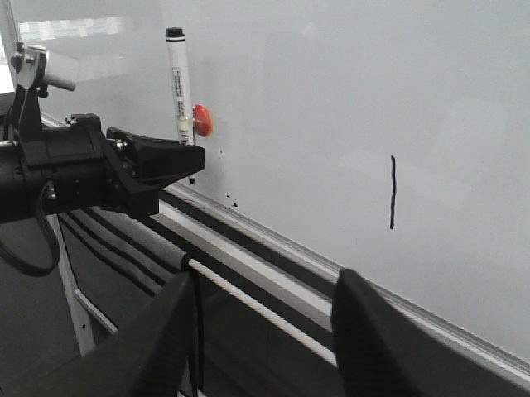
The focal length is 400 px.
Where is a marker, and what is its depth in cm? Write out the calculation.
Pixel: (175, 39)
Opposite edges: (174, 27), (186, 144)
Size in pixels = √((186 − 174)² + (144 − 27)²) = 118 px
Real size ≈ 9.4 cm
Depth = focal length × real size ÷ size in pixels = 400 × 9.4 ÷ 118 = 31.9 cm
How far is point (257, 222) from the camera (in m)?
0.399
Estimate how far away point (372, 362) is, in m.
0.083
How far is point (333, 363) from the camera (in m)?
0.393
